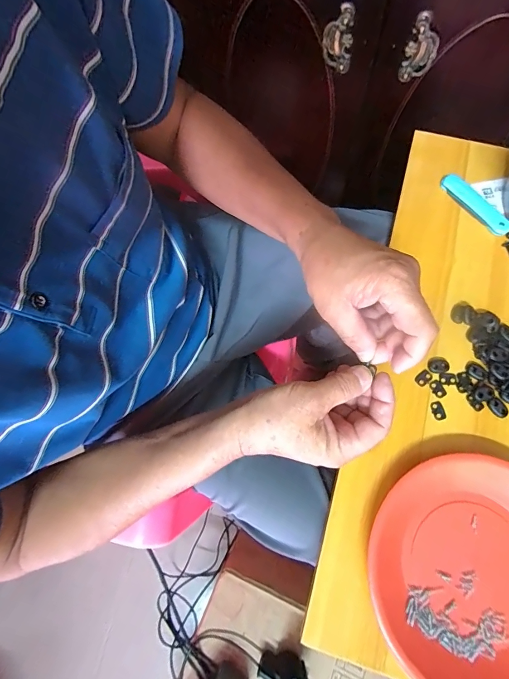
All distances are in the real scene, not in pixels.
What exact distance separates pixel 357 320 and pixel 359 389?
0.192ft

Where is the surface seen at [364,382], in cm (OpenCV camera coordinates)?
(9.3, 3.5, 29.2)

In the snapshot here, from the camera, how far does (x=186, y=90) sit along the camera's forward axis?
34.6 cm

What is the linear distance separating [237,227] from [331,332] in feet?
0.956

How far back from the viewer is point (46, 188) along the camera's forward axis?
0.717 feet

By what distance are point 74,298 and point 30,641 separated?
974 mm

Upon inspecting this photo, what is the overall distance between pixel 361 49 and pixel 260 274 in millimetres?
361

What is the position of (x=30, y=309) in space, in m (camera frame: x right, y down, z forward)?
(-0.136, -0.020, 0.224)

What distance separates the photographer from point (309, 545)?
376 millimetres

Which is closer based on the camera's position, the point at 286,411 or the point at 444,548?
the point at 286,411

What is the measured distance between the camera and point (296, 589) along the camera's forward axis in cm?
64.8

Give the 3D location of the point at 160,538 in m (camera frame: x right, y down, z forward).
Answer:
(-0.093, 0.199, 0.376)

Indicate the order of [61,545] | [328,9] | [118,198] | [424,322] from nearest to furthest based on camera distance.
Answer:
[424,322] < [118,198] < [61,545] < [328,9]

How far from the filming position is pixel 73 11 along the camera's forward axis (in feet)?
0.680

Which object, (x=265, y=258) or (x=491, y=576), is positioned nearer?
(x=491, y=576)

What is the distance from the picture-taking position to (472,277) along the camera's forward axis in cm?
40.0

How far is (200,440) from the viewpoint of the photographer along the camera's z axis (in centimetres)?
29.3

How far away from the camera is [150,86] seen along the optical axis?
0.287 meters

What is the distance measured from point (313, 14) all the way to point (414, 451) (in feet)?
1.850

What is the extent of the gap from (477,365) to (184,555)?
0.740m

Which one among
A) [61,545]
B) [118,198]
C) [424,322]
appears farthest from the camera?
[61,545]

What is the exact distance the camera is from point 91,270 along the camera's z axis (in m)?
0.271
